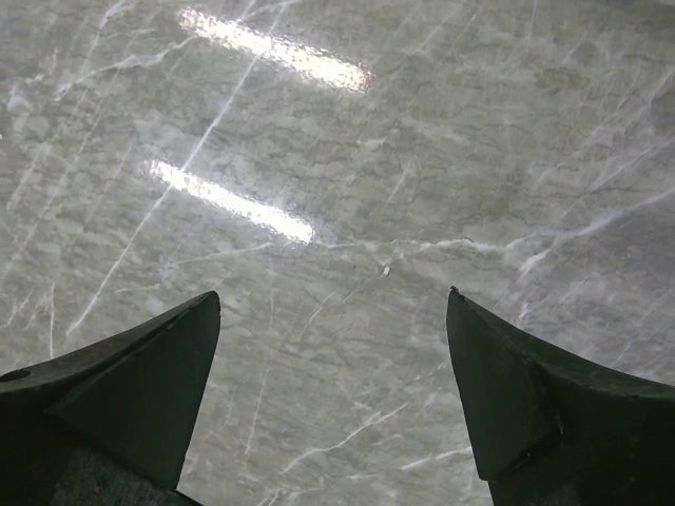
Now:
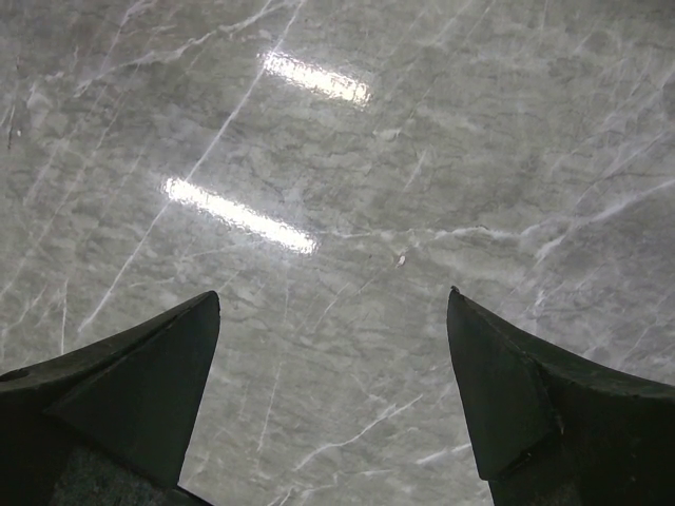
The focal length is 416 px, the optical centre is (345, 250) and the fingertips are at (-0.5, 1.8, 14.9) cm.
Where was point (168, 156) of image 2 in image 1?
[151, 163]
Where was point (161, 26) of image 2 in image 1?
[141, 30]
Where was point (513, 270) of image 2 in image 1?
[497, 283]
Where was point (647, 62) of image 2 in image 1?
[635, 75]
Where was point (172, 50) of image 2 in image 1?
[153, 54]
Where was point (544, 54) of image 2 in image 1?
[531, 65]
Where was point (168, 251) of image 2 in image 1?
[153, 257]
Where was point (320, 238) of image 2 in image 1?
[304, 248]
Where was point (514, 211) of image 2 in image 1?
[499, 224]
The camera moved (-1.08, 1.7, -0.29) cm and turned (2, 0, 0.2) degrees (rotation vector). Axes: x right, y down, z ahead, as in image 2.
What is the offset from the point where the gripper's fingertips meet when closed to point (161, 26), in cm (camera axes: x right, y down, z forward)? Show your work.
Same point in image 1: (141, 30)
Lens distortion: small
Without the rotation = (141, 30) rotated by (-2, 0, -0.2) degrees = (144, 49)
Shift in y = 49 - 26 = 23 px
Pixels from centre = 49 - 250 = -201 px
Depth = (focal length * move down - pixels from centre * move ahead) / shift = (416 * 1.7 - (-201) * (-0.29)) / 23 = (707.2 - 58.29) / 23 = 648.91 / 23 = 28.2 cm
Right of the camera ~ -12.6 cm
Down from the camera ~ -15.4 cm
From the fingertips = (right, down, depth) - fingertips = (-12.6, -15.4, 28.2) - (-0.5, 1.8, 14.9) = (-12.1, -17.2, 13.3) cm
Between the fingers? no
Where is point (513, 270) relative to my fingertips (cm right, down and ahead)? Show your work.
Same point in image 1: (497, 283)
Lens distortion: small
Without the rotation = (497, 283) rotated by (-2, 0, -0.2) degrees = (498, 297)
Shift in y = 297 - 270 = 27 px
Pixels from centre = 297 - 250 = 47 px
Depth = (focal length * move down - pixels from centre * move ahead) / shift = (416 * 1.7 - 47 * (-0.29)) / 27 = (707.2 - (-13.63)) / 27 = 720.83 / 27 = 26.7 cm
Right of the camera = (x - centre x) * depth / focal length = (513 - 345) * 26.7 / 416 = 10.8 cm
Down from the camera = (y - centre y) * depth / focal length = (270 - 250) * 26.7 / 416 = 1.3 cm
From the fingertips = (right, down, depth) - fingertips = (10.8, 1.3, 26.7) - (-0.5, 1.8, 14.9) = (11.3, -0.5, 11.8) cm
Between the fingers? no
